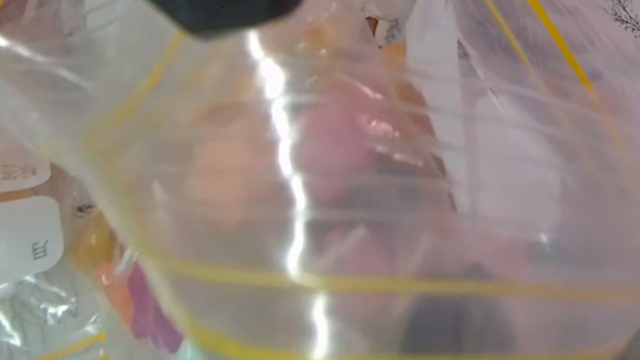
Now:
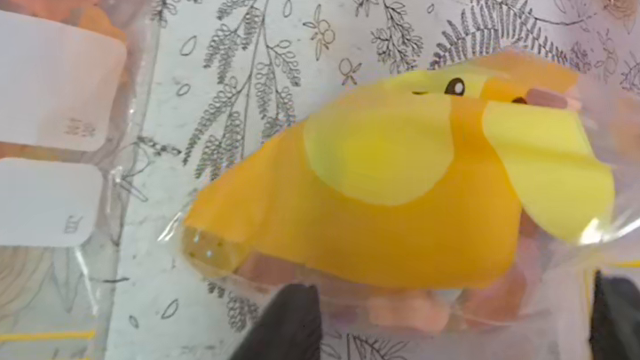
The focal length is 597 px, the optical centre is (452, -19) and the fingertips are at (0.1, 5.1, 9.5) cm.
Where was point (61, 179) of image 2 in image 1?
[13, 216]
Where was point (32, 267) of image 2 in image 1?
[14, 303]
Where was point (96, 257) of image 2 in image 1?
[76, 274]
